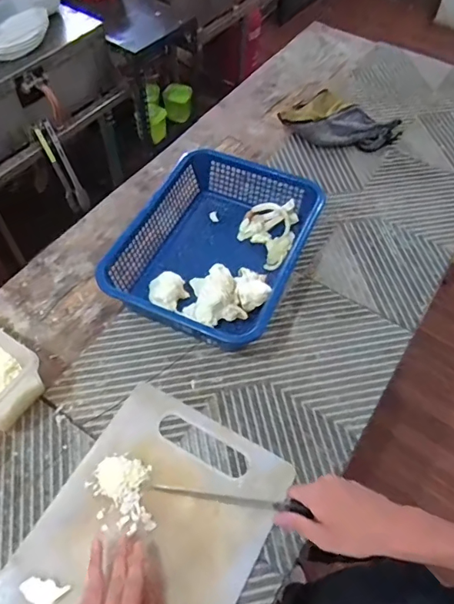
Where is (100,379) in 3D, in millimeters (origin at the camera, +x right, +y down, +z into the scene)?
(-182, 112, 673)

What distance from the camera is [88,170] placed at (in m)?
1.944

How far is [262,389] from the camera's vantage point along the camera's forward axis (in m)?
0.668

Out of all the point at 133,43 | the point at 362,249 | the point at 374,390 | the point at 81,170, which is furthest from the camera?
the point at 81,170

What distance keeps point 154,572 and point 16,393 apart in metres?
0.282

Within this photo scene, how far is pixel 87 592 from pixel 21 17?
135.0 centimetres

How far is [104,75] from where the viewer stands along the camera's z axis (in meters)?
1.506

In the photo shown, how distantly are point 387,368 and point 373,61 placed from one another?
797 mm

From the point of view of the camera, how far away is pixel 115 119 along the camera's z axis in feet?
5.042

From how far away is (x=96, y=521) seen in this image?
567mm

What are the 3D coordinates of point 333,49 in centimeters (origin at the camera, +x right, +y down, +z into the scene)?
(26.6, -63.0, 116.5)

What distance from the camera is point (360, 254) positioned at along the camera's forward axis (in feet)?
2.663

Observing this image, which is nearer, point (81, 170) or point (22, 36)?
point (22, 36)

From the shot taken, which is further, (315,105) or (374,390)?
(315,105)

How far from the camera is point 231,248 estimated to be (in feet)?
2.645

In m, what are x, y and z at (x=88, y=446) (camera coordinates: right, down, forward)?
(-0.185, 0.193, 0.623)

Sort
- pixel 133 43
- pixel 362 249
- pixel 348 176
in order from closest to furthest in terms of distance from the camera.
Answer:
pixel 362 249, pixel 348 176, pixel 133 43

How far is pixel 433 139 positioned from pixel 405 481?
1173mm

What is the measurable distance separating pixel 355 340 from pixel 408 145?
1.559ft

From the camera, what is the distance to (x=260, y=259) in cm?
78.8

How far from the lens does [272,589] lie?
1.775 ft

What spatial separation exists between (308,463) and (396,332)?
25.3 cm

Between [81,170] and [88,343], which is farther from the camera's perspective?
[81,170]
